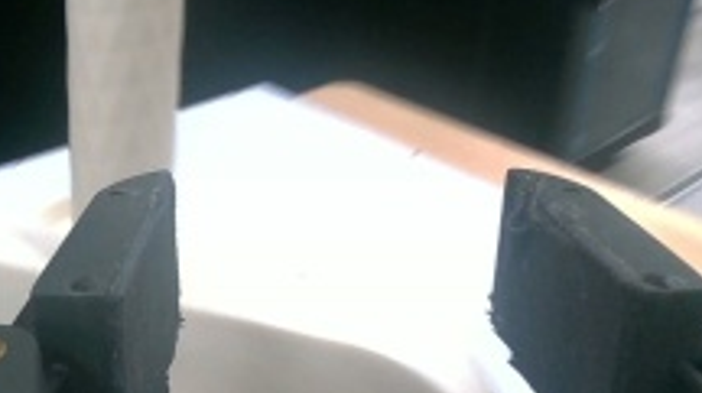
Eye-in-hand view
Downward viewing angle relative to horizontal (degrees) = 28
